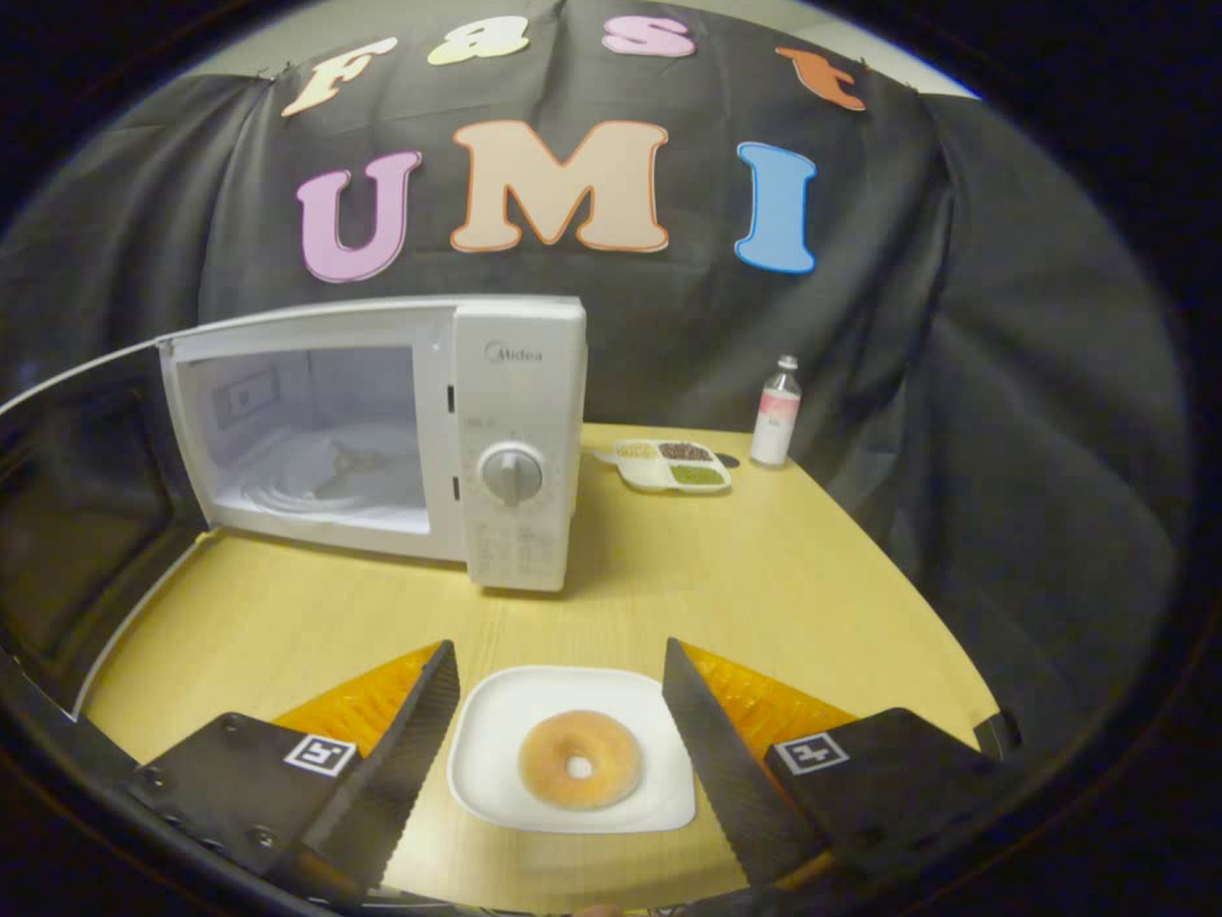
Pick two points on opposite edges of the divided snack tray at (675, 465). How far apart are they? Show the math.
Real size ≈ 18.1 cm
Opposite edges: (602, 460), (727, 470)
Size in the image = √((727 − 602)² + (470 − 460)²) = 125 px
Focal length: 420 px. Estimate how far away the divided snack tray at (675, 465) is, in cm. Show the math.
Depth = focal length × real size ÷ size in the image = 420 × 18.1 ÷ 125 = 60.8 cm
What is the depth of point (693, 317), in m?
0.626
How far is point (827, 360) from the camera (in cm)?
63.2
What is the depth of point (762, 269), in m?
0.565
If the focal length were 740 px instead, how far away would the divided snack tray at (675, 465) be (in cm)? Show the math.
Depth = focal length × real size ÷ size in the image = 740 × 18.1 ÷ 125 = 107.2 cm
